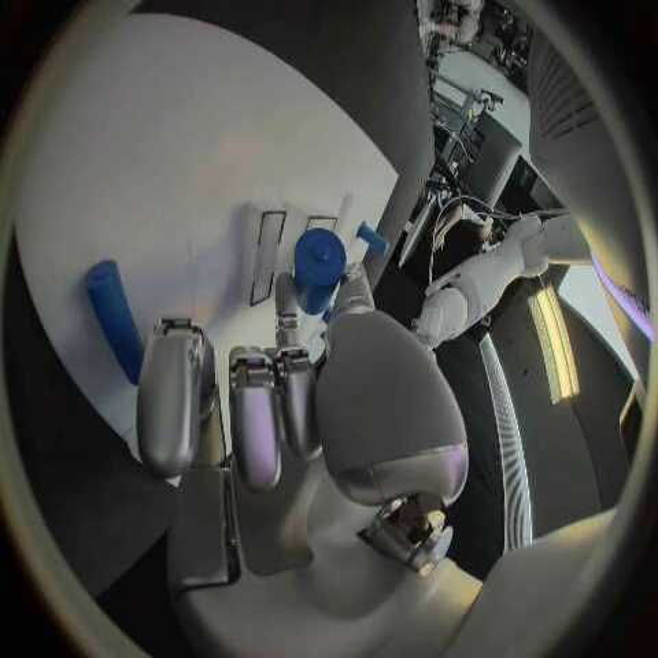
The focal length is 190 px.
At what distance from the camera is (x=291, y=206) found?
4.73 inches

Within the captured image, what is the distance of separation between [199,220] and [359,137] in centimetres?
14.7

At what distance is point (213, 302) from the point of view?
107 millimetres

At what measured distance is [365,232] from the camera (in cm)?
22.2

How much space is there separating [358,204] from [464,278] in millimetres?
287

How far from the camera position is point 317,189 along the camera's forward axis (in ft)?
0.432

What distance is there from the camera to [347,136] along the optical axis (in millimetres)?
120

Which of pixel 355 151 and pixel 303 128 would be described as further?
pixel 355 151

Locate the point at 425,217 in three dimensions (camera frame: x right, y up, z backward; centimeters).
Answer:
(90.6, 79.2, -138.4)

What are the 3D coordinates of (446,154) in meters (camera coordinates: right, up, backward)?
(0.822, 0.938, -0.864)

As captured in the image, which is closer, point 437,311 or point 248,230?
point 248,230

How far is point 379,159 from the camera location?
0.181m

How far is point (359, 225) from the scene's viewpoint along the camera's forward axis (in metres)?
0.227

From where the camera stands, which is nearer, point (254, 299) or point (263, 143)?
point (263, 143)

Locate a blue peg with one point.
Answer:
[317, 267]

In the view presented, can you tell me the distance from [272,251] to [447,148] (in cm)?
144.6

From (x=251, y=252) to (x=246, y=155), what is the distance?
0.169ft

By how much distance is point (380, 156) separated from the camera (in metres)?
0.180
